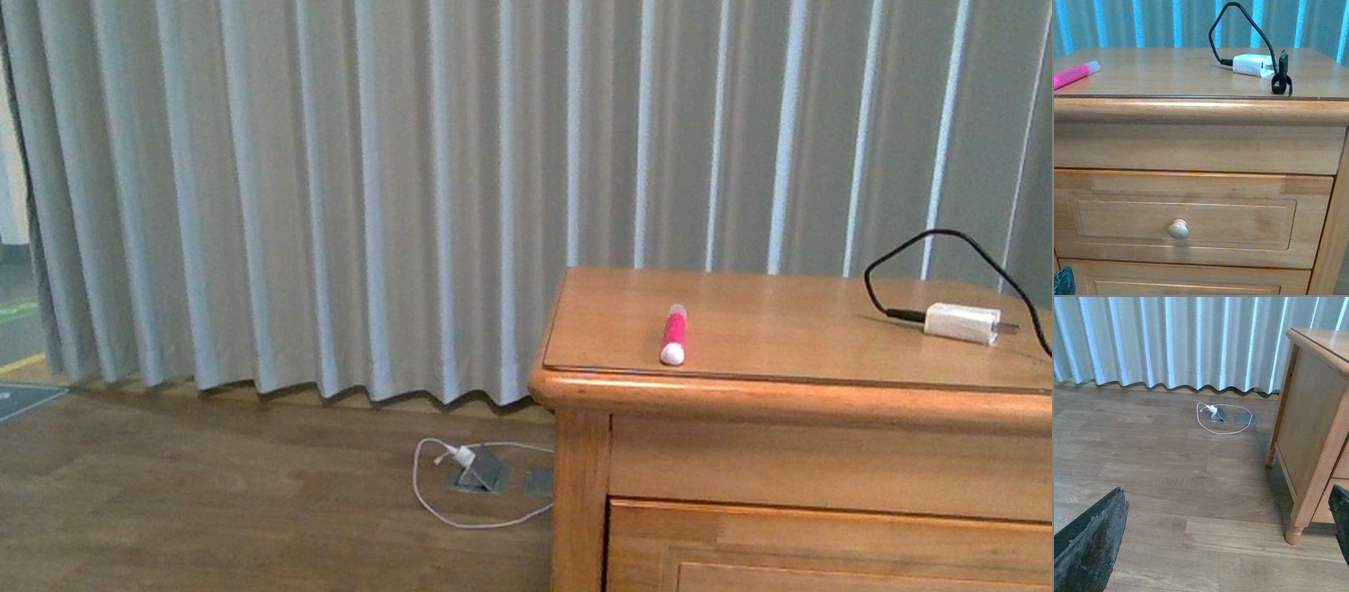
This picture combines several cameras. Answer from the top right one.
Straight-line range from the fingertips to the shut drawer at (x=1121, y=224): 15.0 inches.
